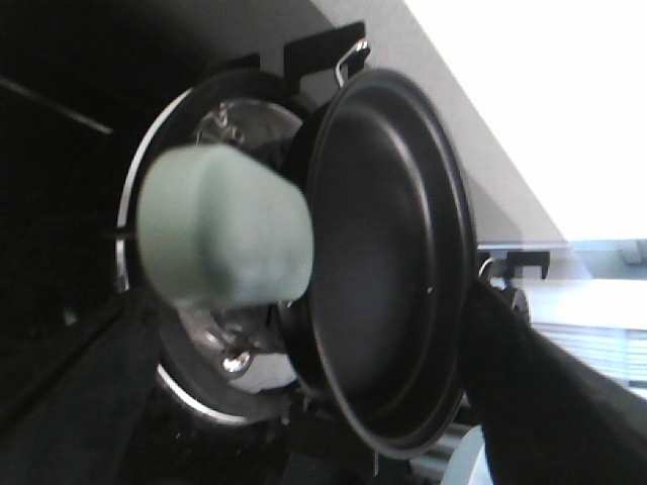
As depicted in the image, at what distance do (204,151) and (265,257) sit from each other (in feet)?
0.08

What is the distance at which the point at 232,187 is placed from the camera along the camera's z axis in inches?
3.49

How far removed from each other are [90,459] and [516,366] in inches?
2.86

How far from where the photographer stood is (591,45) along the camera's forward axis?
0.49 m

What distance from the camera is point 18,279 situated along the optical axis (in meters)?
0.17

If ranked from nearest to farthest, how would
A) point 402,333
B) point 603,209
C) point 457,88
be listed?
point 402,333 → point 457,88 → point 603,209

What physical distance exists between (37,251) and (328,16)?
0.795 ft

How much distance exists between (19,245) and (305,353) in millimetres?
103

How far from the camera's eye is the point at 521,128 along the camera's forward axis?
671 millimetres

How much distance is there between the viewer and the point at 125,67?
8.05 inches

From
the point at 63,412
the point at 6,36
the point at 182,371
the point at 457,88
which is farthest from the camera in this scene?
the point at 457,88

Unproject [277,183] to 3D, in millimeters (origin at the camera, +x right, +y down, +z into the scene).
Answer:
(-11, -9, 115)

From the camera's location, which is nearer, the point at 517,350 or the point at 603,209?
the point at 517,350

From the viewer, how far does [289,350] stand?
17.3 cm

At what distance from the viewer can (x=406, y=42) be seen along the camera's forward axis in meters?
0.46

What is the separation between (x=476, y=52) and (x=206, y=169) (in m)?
0.50

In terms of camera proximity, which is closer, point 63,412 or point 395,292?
point 63,412

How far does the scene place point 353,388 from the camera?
228mm

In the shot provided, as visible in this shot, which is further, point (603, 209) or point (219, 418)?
point (603, 209)

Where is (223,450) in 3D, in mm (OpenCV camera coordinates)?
(-47, 109, 236)

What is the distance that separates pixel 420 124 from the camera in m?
0.26

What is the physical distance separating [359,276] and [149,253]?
6.56 inches

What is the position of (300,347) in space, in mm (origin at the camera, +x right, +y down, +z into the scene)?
(-8, 43, 166)
